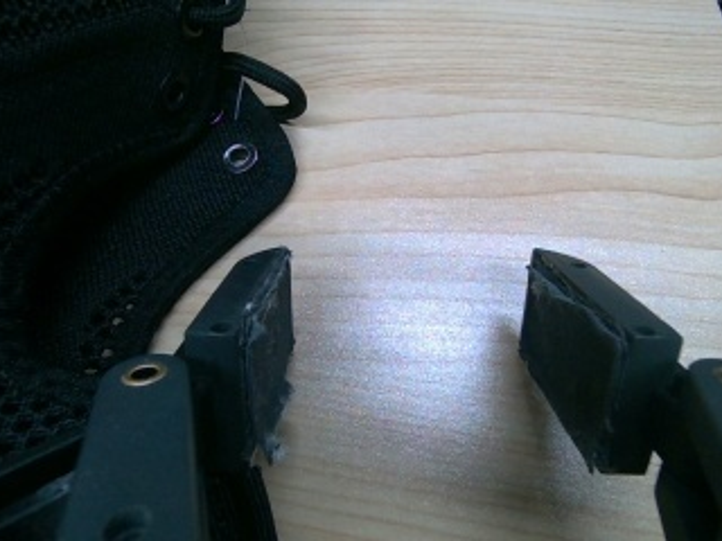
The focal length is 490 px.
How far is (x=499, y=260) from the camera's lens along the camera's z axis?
0.411 feet

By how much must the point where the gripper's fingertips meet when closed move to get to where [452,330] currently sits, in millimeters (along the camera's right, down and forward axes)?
(11, 8, 5)

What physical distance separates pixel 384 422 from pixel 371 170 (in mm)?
69

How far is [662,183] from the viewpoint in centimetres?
13.4

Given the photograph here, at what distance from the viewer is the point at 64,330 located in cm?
11.1

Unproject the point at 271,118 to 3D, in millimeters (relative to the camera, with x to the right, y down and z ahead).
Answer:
(-26, -44, 142)

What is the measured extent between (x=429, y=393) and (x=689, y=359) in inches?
2.38

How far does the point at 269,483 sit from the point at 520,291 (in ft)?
0.240

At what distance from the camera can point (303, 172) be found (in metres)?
0.139

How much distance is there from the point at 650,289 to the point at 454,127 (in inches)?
2.74

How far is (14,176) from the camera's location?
0.090 meters

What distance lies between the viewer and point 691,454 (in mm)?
61

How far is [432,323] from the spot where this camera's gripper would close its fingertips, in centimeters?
1.1

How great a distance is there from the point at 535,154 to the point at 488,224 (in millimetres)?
29

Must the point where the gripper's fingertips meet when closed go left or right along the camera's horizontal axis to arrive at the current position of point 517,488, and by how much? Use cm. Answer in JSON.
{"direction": "right", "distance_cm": 2.2}

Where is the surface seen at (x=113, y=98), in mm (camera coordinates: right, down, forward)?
(-53, -37, 106)

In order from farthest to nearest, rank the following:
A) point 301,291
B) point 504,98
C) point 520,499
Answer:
point 504,98 > point 301,291 > point 520,499

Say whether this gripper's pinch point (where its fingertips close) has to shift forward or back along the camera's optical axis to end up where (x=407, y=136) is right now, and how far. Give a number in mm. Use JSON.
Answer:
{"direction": "forward", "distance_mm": 32}

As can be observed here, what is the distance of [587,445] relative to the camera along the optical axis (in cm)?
7.4

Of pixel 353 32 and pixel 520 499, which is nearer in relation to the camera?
pixel 520 499

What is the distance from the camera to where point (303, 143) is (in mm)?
144

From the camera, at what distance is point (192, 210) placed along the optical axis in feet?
0.416

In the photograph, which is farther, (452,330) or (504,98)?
(504,98)

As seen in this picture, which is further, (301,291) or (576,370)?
(301,291)

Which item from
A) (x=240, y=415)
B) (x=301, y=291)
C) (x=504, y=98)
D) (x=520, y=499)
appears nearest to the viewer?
(x=240, y=415)

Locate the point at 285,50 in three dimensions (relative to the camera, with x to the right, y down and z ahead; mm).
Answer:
(-25, -73, 162)

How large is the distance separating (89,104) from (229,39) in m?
0.078
